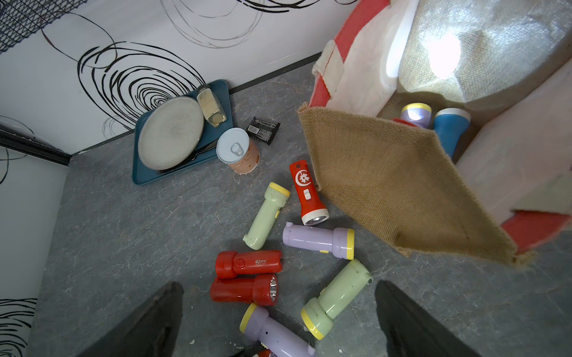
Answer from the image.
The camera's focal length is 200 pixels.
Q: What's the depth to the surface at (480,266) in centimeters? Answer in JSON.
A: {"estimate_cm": 29.2}
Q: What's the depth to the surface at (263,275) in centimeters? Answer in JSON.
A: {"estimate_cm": 34.4}
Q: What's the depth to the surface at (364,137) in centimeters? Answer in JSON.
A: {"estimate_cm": 16.9}
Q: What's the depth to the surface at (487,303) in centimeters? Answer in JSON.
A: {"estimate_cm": 27.8}
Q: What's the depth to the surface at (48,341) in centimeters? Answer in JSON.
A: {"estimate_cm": 46.9}
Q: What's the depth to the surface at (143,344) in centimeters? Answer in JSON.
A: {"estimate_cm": 6.9}
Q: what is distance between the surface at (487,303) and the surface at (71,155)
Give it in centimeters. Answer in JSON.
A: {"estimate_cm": 113.0}
